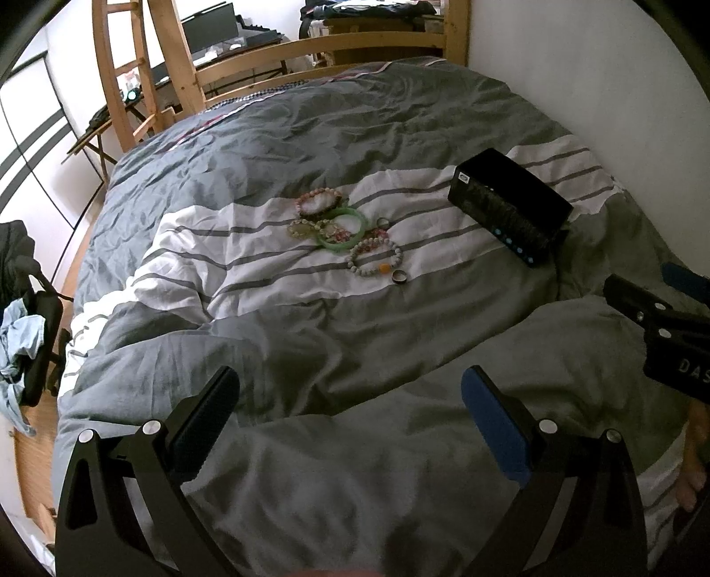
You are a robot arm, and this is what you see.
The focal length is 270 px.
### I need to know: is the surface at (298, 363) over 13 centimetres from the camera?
yes

